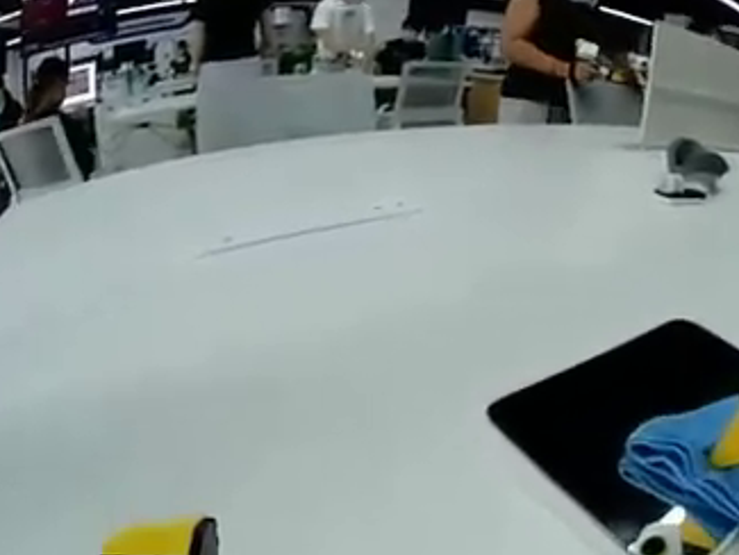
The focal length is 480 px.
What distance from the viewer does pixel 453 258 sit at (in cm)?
53.1

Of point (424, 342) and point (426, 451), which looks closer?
point (426, 451)

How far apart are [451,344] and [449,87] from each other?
312.5cm

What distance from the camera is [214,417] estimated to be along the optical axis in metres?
0.317

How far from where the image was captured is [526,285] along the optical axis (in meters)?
0.461

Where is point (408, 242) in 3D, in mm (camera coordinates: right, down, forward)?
(46, -42, 579)

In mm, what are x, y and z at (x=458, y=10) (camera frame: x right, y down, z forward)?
(789, -2932, 4627)

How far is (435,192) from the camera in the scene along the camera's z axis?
77.0 centimetres

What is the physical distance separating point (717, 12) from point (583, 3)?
15.738ft

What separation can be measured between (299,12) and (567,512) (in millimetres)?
6335

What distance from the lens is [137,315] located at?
46.3 cm

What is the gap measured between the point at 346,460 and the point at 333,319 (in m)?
0.167

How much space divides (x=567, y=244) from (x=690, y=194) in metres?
0.426

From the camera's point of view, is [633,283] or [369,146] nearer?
[633,283]

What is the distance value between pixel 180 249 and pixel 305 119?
2.550 feet

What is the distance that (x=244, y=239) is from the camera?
24.31 inches

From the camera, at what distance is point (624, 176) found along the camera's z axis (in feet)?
2.960

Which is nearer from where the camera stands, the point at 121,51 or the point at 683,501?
the point at 683,501

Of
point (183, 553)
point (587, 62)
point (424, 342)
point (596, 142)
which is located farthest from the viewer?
point (587, 62)

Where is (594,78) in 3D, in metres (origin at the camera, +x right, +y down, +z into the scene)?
(0.779, -0.762, 1.533)

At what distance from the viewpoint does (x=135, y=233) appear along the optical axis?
2.334 ft

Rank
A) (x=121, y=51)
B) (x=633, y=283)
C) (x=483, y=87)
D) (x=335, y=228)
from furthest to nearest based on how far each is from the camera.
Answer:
(x=121, y=51) → (x=483, y=87) → (x=335, y=228) → (x=633, y=283)

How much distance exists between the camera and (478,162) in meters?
0.971
